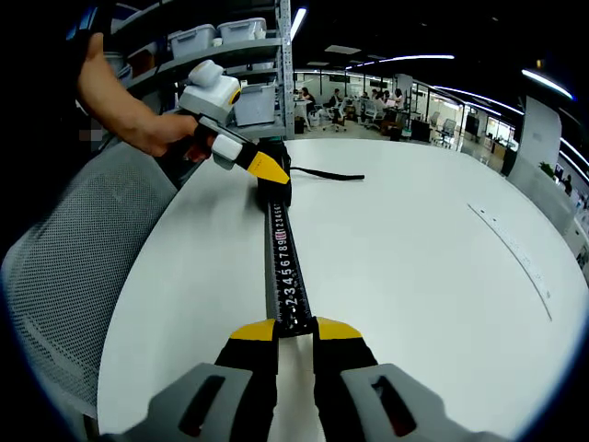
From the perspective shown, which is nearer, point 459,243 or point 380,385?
point 380,385

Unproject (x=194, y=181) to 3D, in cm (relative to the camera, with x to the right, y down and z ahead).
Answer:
(-22.9, -10.1, 37.9)

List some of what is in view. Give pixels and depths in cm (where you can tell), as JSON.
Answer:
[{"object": "grey mesh chair", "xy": [75, 277]}, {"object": "case", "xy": [274, 189], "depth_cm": 24.8}]

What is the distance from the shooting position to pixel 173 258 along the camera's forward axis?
7.97 inches

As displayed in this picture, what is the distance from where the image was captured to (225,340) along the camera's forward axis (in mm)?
131

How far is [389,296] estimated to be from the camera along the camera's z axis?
0.516ft

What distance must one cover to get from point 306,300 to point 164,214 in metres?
0.297

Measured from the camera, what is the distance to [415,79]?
12.427 feet

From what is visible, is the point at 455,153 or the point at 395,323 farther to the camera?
the point at 455,153

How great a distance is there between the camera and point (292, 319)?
11.4 cm

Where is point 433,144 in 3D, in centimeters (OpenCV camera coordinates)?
(342.5, -212.2, 375.7)

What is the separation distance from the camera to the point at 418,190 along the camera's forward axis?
31.7cm

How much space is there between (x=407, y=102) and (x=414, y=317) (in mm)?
5874

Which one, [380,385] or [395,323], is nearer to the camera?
[380,385]

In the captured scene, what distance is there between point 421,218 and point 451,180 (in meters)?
0.264

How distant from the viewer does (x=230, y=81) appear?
19.7cm

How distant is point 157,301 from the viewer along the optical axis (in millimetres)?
153

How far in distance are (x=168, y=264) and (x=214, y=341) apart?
11.8 centimetres
